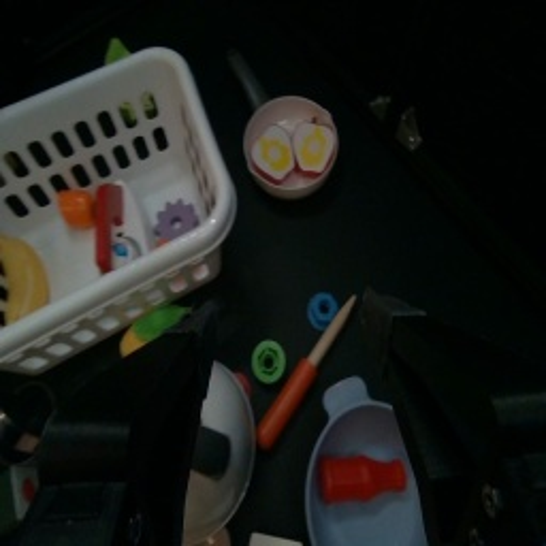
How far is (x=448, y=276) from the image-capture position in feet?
1.211

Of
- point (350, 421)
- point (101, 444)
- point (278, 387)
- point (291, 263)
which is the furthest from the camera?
point (291, 263)

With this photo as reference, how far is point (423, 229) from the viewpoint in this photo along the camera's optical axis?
39.1cm

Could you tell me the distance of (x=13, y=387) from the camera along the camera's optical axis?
34.0 centimetres

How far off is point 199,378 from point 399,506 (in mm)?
249

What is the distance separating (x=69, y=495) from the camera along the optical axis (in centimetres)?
6.9

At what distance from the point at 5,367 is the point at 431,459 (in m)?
0.351

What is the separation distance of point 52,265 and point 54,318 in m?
0.160

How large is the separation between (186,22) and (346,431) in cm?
52.0

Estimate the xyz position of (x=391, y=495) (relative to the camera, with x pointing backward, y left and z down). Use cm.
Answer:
(-29.3, -10.3, 14.8)

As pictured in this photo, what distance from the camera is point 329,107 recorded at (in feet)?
1.510

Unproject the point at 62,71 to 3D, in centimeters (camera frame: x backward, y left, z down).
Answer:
(-49.3, 31.6, -22.3)

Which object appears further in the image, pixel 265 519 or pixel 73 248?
pixel 73 248

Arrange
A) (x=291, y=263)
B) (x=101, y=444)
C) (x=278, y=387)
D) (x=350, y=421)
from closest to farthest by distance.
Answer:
(x=101, y=444) → (x=350, y=421) → (x=278, y=387) → (x=291, y=263)

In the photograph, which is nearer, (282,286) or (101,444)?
(101,444)

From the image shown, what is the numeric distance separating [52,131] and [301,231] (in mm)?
274

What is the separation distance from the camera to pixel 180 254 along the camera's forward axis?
26.9cm

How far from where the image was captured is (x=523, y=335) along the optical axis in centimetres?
34.3

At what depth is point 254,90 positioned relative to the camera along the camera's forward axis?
1.450ft

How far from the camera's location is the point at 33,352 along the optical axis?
29.4cm

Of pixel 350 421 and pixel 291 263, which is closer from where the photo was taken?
pixel 350 421

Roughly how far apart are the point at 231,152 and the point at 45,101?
0.203m

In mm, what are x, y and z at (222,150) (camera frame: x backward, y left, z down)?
(-441, 69, -119)
